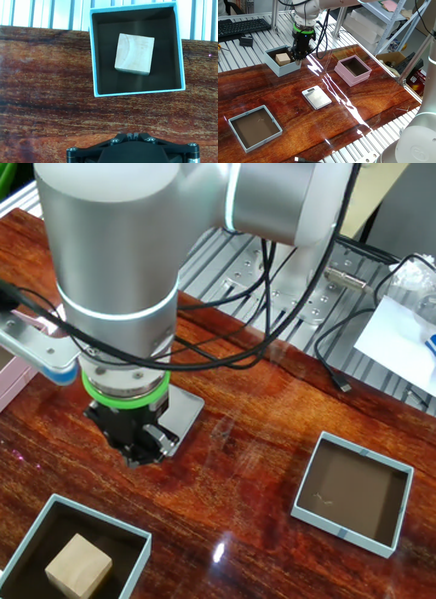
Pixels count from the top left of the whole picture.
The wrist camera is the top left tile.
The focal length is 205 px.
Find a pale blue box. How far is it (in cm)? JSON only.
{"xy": [180, 59], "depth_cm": 34.1}
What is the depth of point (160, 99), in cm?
40.0
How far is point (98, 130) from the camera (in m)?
0.40
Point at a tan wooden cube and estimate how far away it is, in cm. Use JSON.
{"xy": [134, 54], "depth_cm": 34.2}
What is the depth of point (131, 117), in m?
0.40
